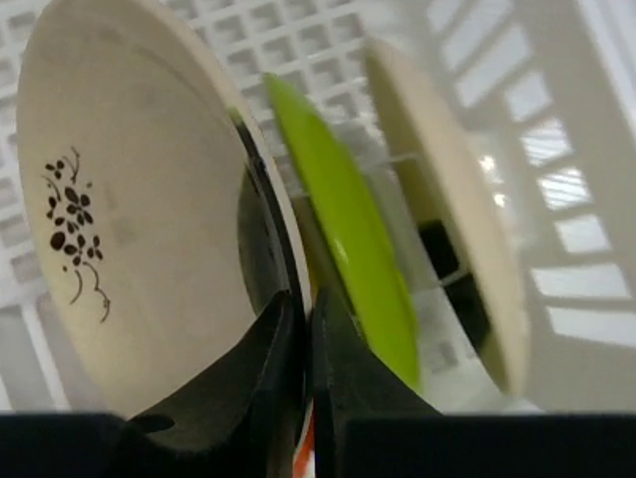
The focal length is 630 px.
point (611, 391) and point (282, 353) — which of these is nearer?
point (282, 353)

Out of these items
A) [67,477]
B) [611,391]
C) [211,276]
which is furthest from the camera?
[611,391]

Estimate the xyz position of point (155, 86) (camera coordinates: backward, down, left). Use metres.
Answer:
(-0.177, -0.043, 0.046)

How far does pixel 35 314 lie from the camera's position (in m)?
0.325

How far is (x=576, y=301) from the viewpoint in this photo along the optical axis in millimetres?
316

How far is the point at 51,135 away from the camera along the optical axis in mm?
209

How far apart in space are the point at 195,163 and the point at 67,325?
0.091 metres

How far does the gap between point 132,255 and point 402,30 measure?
215mm

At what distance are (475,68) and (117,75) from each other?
0.708 ft

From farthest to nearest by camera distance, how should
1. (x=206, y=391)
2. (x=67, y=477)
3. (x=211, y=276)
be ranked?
(x=211, y=276) → (x=206, y=391) → (x=67, y=477)

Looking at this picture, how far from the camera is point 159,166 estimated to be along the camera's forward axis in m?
0.194

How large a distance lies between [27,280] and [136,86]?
0.613ft

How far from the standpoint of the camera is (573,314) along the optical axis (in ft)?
1.038

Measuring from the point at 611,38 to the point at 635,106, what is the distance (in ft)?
0.092

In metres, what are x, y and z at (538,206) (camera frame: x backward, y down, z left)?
(-0.326, -0.017, -0.116)

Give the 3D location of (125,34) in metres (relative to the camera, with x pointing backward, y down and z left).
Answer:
(-0.168, -0.055, 0.052)

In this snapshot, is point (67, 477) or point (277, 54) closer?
point (67, 477)

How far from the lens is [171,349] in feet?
0.693

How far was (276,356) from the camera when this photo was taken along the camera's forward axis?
0.102 metres

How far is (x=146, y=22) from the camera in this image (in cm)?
15.8

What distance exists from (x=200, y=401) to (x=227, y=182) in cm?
9.9

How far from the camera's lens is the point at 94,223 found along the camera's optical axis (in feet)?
0.721

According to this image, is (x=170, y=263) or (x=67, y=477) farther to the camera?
(x=170, y=263)
